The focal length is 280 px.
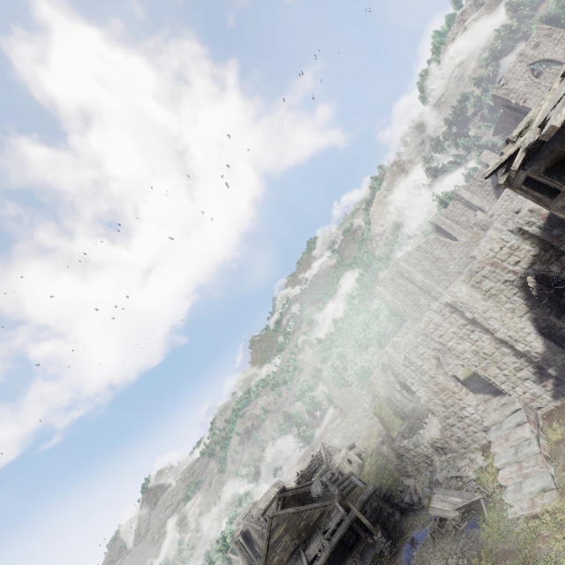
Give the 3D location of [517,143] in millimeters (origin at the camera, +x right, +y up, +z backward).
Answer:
(5846, 3455, -7020)

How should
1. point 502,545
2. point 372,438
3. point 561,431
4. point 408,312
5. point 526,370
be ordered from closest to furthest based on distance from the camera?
point 502,545 → point 561,431 → point 526,370 → point 408,312 → point 372,438

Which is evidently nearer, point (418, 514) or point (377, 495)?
point (418, 514)

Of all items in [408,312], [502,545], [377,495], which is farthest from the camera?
[408,312]

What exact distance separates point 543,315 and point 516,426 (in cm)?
602

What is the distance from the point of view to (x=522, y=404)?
1519 cm

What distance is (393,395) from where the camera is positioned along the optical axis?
26406mm

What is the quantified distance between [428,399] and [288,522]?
15316 millimetres

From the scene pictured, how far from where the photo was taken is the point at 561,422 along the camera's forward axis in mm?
13688

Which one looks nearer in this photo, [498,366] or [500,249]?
[500,249]

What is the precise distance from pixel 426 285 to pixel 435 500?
2465 cm

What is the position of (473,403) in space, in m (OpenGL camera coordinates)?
(11.63, -7.39, -17.19)

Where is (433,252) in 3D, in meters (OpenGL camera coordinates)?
(18.40, 3.61, -34.53)

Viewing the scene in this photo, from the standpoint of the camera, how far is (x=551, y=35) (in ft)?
87.0

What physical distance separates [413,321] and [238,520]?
76783 millimetres

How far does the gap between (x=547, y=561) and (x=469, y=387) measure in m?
12.8

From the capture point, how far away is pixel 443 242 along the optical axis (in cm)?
3344

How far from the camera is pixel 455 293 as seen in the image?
15555mm

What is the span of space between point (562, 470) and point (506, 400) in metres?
4.01

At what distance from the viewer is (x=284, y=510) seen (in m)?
23.2

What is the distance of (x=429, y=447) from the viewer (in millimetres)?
20156

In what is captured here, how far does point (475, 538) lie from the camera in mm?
13445

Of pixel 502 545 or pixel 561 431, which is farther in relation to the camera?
pixel 561 431
